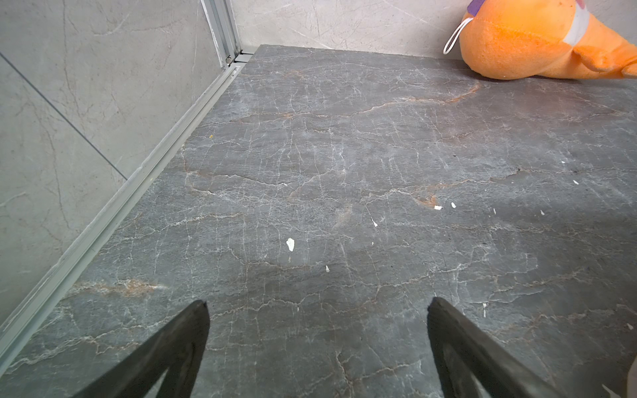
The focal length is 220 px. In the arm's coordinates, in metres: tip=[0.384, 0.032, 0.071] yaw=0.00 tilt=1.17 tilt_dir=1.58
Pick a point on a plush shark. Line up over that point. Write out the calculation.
Plush shark: pixel (537, 41)
Spot straight below the gripper: (319, 340)
Error right in the picture ≈ 0.232 m
Error up in the picture ≈ 0.238 m
Picture right, in the arm's axes = (cos(yaw), sin(yaw)) = (cos(0.00), sin(0.00)) = (1.000, 0.000)
Picture up, in the arm's axes = (-sin(yaw), cos(yaw)) = (0.000, 1.000)
Move = error right * picture right + error up * picture up = 0.232 * (1.000, 0.000) + 0.238 * (0.000, 1.000) = (0.232, 0.238) m
New position = tip + move = (0.384, 0.032) + (0.232, 0.238) = (0.616, 0.270) m
Length of the move = sqrt(0.232^2 + 0.238^2) = 0.332 m
Already lined up (within 0.02 m)? 0.332 >= 0.02, so no
